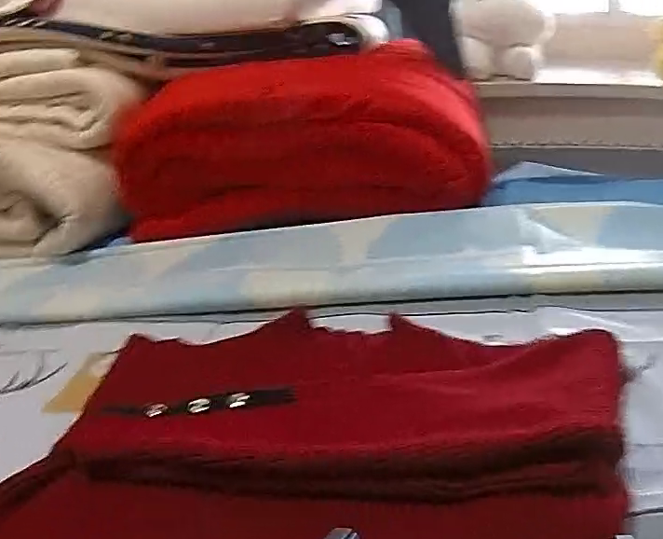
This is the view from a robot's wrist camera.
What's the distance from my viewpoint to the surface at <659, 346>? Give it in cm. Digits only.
58.8
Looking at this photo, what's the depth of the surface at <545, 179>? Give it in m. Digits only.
1.102
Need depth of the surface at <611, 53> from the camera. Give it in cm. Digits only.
179.6
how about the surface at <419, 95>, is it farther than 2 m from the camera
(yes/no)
no
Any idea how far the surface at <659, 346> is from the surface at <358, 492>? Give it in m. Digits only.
0.331
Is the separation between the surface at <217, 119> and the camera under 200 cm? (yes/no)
yes
